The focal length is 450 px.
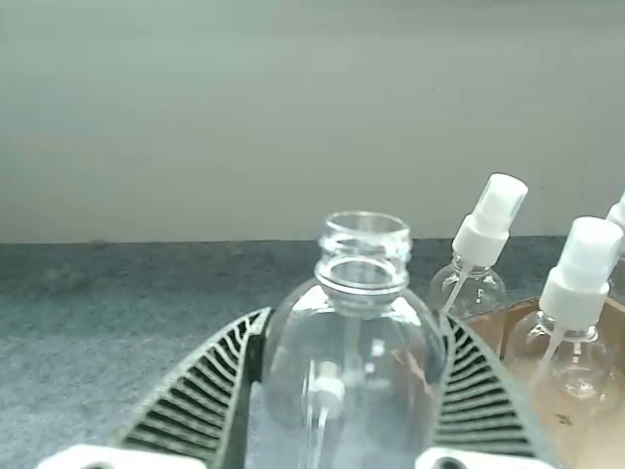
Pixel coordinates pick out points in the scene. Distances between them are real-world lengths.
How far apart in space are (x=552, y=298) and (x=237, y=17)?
35.0cm

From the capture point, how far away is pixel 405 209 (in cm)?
47.7

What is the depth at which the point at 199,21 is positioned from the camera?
408mm

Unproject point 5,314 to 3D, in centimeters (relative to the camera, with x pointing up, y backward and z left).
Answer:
(-6.9, -40.0, 26.5)

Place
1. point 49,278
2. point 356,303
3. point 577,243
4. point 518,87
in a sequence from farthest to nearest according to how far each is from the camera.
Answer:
point 49,278 → point 518,87 → point 577,243 → point 356,303

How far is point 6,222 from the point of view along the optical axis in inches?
20.47

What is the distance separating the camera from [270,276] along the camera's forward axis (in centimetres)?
43.4

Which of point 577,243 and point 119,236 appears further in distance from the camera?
point 119,236

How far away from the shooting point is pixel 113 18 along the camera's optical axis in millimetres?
413

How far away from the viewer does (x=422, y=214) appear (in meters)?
0.478

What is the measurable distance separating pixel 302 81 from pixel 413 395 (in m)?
0.356

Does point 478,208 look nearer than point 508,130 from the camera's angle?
Yes

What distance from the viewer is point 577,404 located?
19.6 centimetres

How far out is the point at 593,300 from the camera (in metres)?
0.180

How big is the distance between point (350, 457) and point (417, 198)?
37.2cm

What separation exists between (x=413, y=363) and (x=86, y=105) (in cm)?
44.1

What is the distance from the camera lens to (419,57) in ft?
1.342

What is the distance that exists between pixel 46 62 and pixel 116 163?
0.357 feet

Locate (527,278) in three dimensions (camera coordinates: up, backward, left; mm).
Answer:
(-40, -410, -197)

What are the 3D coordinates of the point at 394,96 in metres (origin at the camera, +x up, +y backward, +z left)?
(0.131, -0.426, -0.077)

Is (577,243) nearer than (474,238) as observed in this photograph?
Yes

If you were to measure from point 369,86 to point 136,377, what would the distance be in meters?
0.314

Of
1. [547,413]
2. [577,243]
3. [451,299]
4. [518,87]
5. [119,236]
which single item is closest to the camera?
[577,243]
